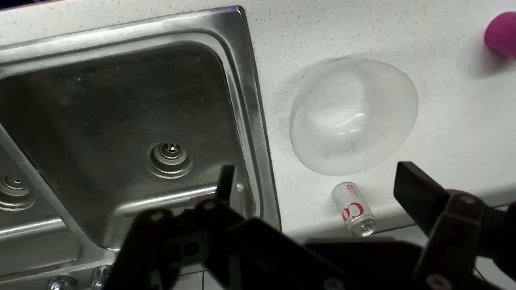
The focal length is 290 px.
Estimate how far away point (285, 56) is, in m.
0.462
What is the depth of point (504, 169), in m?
0.688
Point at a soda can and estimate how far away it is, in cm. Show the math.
Position in the image: (352, 208)
Edge pixels: (342, 216), (366, 202)
Apparent size = √((366 − 342)² + (216 − 202)²) = 28 px
Actual size ≈ 5.6 cm
Distance = focal length × actual size / apparent size = 290 × 5.6 / 28 = 58.0 cm
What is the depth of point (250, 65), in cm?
46.0
